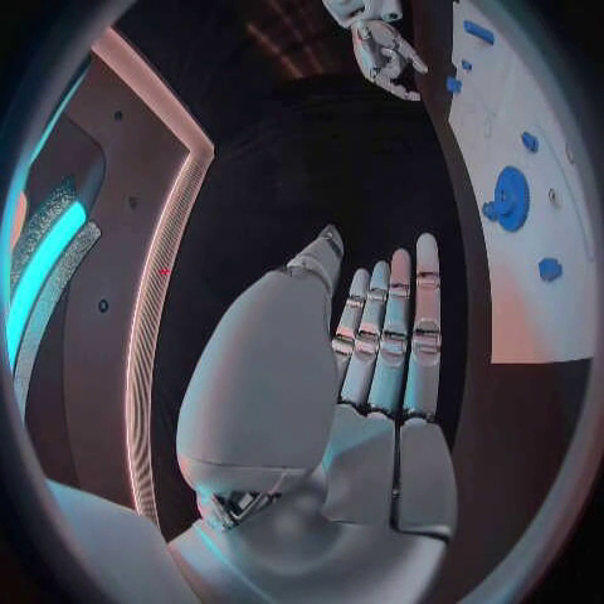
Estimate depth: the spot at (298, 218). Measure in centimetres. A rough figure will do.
72

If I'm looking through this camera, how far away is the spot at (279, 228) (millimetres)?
758

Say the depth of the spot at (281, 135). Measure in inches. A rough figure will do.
38

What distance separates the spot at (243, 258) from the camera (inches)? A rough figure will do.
32

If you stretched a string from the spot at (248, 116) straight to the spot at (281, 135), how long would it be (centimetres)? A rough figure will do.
57

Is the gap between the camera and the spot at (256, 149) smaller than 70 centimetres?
No

